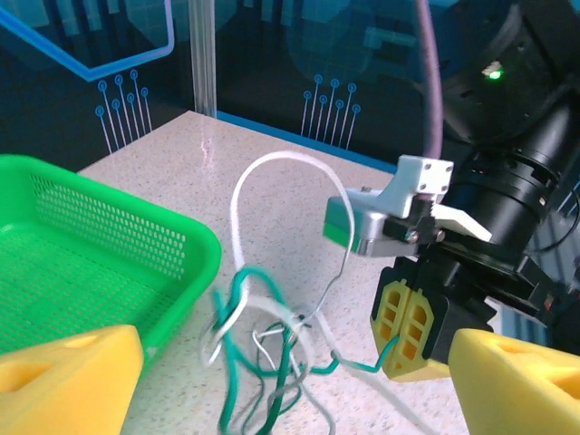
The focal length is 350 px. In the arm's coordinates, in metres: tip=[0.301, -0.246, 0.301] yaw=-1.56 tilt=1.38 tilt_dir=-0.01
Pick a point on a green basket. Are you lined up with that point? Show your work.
Green basket: pixel (91, 263)
Spot straight below the gripper: below the picture
Offset right in the picture ≈ -0.242 m
Offset up in the picture ≈ 0.267 m
Picture right, in the arm's axes = (cos(yaw), sin(yaw)) = (cos(-1.56), sin(-1.56)) = (0.011, -1.000)
Picture up, in the arm's axes = (-sin(yaw), cos(yaw)) = (1.000, 0.011)
Move = offset right × picture right + offset up × picture up = -0.242 × (0.011, -1.000) + 0.267 × (1.000, 0.011) = (0.264, 0.245) m
Target = tip + move = (0.301, -0.246) + (0.264, 0.245) = (0.565, -0.001) m
Distance to move = √(0.264² + 0.245²) = 0.360 m
Lined up (within 0.02 m)? 0.360 ≥ 0.02, so no
